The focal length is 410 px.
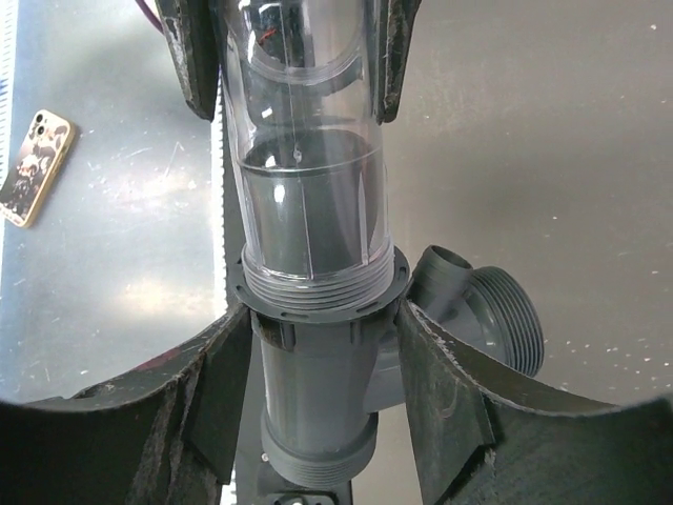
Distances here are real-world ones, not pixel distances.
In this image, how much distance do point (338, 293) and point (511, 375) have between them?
6.2cm

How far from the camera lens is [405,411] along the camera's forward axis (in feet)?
1.147

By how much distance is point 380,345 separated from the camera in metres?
0.161

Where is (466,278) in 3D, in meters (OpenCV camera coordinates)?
(0.054, 0.009, 0.172)

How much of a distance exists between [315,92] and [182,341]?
38.2cm

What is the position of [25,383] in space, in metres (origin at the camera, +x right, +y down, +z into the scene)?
(-0.381, 0.156, 0.500)

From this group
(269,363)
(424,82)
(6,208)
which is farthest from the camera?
(6,208)

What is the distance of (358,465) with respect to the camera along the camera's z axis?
0.185m

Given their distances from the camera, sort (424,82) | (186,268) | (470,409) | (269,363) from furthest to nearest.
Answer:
1. (186,268)
2. (424,82)
3. (269,363)
4. (470,409)

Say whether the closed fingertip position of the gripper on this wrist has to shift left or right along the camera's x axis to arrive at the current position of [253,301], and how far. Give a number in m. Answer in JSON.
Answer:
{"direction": "left", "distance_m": 0.025}

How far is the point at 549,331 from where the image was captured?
12.61 inches

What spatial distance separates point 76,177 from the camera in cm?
52.0

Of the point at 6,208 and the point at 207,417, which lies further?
the point at 6,208

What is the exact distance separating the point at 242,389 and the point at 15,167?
0.603m

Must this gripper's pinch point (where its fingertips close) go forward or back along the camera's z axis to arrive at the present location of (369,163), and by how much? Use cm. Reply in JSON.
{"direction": "back", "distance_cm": 2.3}

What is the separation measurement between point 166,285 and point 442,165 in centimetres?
31.2

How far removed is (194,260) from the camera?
1.444 feet

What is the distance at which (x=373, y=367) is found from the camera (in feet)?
0.539

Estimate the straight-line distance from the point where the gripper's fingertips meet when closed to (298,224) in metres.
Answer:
0.038

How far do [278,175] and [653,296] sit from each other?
12.34 inches

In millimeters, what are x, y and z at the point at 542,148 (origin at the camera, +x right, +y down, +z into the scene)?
(171, -89, 341)

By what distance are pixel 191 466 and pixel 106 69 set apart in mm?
595

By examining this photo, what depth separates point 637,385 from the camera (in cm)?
29.6

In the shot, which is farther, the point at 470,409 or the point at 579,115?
the point at 579,115

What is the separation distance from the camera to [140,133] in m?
0.493

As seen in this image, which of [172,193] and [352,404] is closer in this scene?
[352,404]

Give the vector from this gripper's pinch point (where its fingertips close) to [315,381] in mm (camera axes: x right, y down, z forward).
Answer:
(-4, 27, 7)
